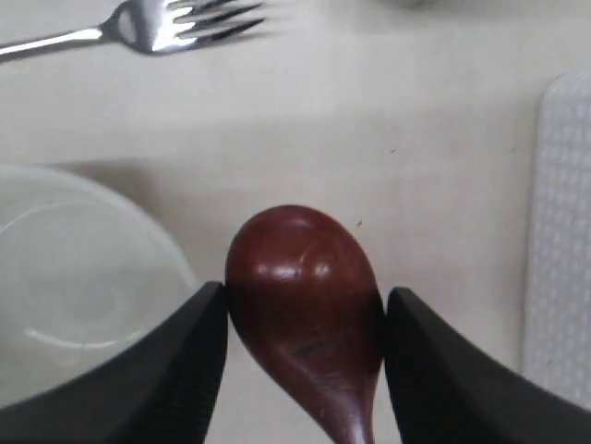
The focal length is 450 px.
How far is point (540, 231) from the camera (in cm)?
22.9
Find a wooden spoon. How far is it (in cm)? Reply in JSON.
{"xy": [307, 309], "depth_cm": 11.4}
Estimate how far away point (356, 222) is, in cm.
22.5
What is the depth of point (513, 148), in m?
0.220
